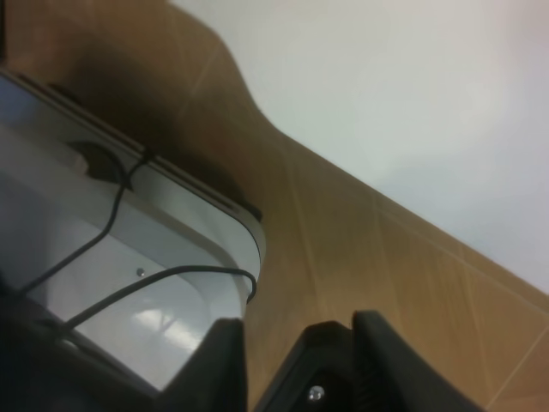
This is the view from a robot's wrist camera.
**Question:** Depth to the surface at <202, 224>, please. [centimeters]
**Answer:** 69.4 cm.

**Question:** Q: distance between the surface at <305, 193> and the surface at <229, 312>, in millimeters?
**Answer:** 524 mm.

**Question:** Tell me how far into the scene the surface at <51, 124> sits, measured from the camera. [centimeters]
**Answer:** 69.9 cm.

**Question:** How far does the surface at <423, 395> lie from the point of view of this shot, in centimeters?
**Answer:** 8.2 cm.

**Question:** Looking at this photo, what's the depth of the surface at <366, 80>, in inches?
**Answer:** 10.7 in.

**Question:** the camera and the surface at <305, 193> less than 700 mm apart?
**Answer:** No.

